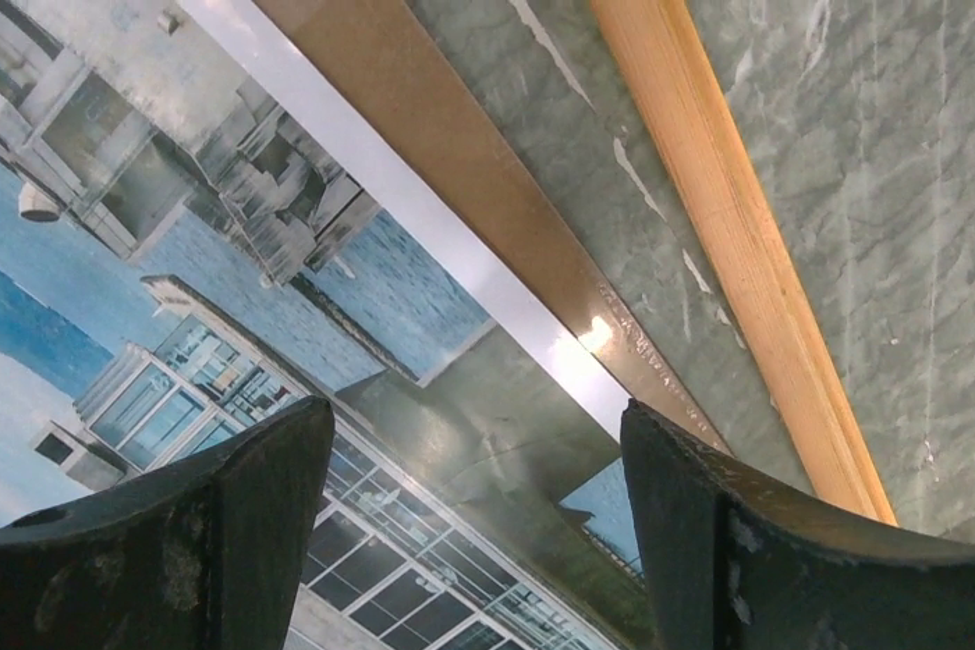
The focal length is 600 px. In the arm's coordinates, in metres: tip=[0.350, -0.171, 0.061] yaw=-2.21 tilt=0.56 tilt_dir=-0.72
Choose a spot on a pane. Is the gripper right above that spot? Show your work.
Pane: at (149, 389)
Going straight down, the gripper lands at: (473, 349)
Error right in the picture ≈ -0.103 m
Error up in the picture ≈ -0.013 m
Picture right, in the arm's axes = (cos(yaw), sin(yaw)) = (cos(-2.21), sin(-2.21)) = (-0.597, -0.803)
Picture up, in the arm's axes = (-sin(yaw), cos(yaw)) = (0.803, -0.597)
Move = error right × picture right + error up × picture up = -0.103 × (-0.597, -0.803) + (-0.013) × (0.803, -0.597) = (0.051, 0.090) m
New position = tip + move = (0.350, -0.171) + (0.051, 0.090) = (0.401, -0.081) m
Distance to move = √(0.051² + 0.090²) = 0.103 m
Lined up (within 0.02 m)? 0.103 ≥ 0.02, so no
